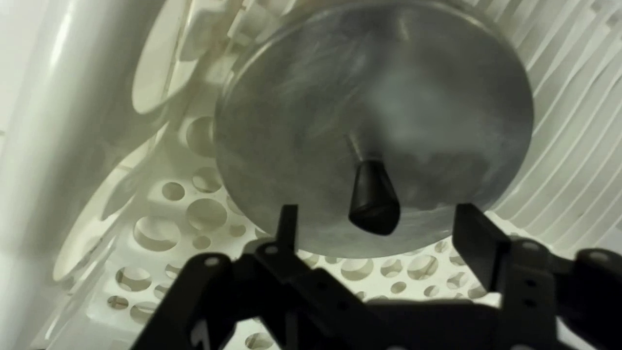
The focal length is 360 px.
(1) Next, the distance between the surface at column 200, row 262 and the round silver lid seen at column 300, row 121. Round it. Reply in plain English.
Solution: They're about 8 cm apart.
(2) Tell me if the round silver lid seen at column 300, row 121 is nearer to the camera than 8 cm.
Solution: No.
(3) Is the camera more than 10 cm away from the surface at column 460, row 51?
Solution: Yes.
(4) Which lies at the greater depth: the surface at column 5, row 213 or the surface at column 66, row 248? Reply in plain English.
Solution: Farther: the surface at column 66, row 248
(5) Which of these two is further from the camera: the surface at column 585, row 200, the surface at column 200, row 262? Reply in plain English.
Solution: The surface at column 585, row 200, it's more distant.
